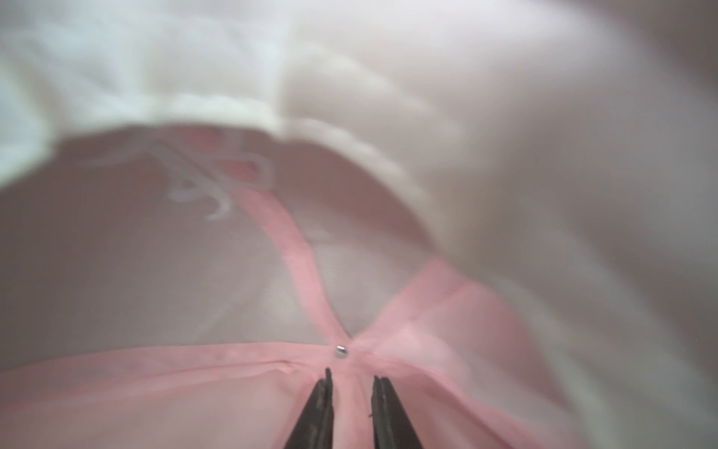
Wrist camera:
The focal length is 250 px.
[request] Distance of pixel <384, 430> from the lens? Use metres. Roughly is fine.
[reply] 0.06 metres
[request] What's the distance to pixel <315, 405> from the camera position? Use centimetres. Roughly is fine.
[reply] 7 centimetres
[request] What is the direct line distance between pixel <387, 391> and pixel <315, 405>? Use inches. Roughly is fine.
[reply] 1 inch
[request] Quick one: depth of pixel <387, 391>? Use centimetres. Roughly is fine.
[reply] 8 centimetres
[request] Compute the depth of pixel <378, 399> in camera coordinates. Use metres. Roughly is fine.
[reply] 0.08 metres
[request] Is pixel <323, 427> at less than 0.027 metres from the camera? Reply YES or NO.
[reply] NO
